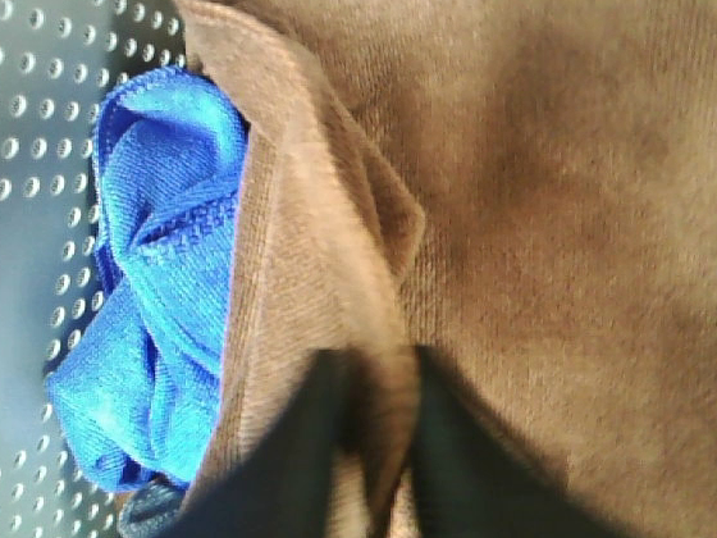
the depth at point <672, 422>? Answer: 6.3 inches
How far back from the lens is point <418, 10>? Answer: 5.9 inches
I'm wondering how far point <599, 277> is from point <628, 235>. Answer: 0.5 inches
how far apart point <418, 10> and point <64, 1> Answer: 3.4 inches
